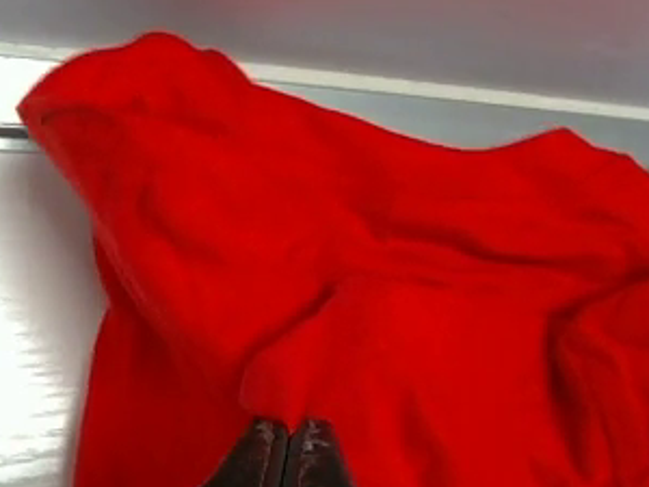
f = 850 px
Input: Distance between pixel [600, 204] and the t-shirt at [470, 312] please
Give it in metres. Roughly is fine.
Output: The direct distance between pixel [600, 204] and the t-shirt at [470, 312] works out to 0.07 m.
Input: Distance between pixel [405, 187] and pixel [273, 390] please
Give it in metres. Roughly is fine.
Output: The direct distance between pixel [405, 187] and pixel [273, 390] works out to 0.08 m.
Input: Distance between pixel [477, 31] and pixel [362, 477] please
Give it in metres. Roughly is fine.
Output: The direct distance between pixel [477, 31] and pixel [362, 477] works out to 0.15 m.
Input: Distance between pixel [494, 401] and pixel [325, 310] please
Give it in metres. Roughly is fine.
Output: The direct distance between pixel [494, 401] and pixel [325, 310] works out to 0.06 m.
